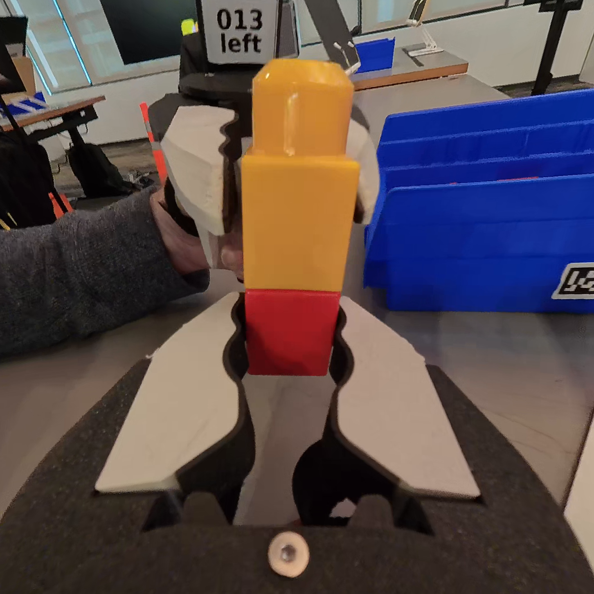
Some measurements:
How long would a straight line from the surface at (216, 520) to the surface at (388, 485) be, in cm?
3.2 centimeters
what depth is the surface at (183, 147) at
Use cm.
12.2 centimeters
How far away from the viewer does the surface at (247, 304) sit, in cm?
10.9 centimeters
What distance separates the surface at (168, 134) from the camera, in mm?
134 millimeters
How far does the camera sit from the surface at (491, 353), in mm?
225 millimeters
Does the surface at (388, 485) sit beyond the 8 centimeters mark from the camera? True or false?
False
